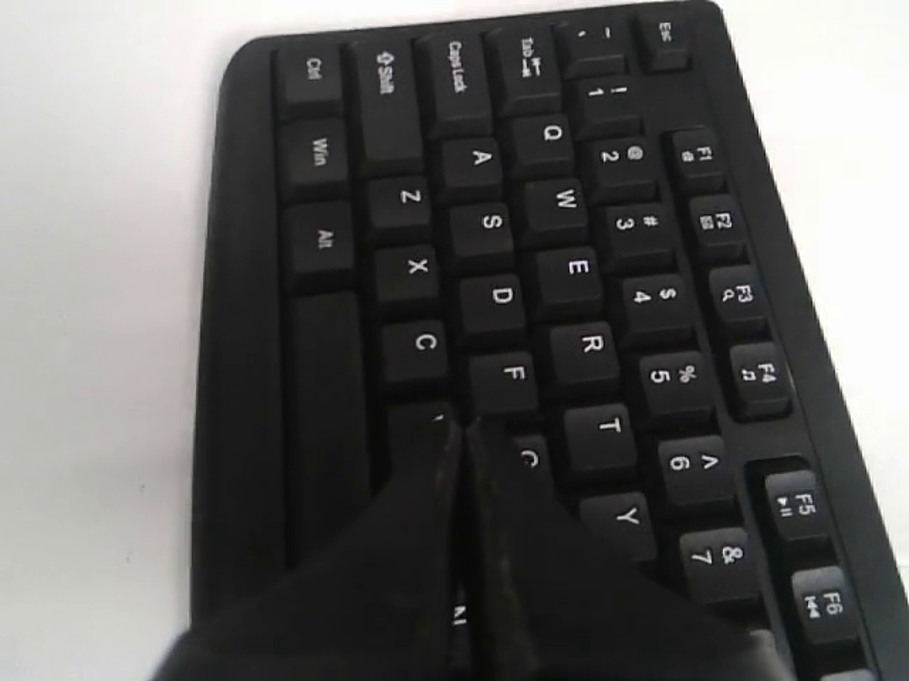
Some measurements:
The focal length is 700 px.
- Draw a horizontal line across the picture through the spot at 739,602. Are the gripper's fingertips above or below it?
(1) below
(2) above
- 2
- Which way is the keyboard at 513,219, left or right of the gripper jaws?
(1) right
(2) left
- 1
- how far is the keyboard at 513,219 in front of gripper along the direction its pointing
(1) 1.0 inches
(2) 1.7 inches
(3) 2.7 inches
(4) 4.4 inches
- 3
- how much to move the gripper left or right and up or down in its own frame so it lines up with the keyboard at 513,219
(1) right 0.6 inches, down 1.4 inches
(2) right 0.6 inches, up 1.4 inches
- 2
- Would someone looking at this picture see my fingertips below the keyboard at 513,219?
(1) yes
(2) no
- 1
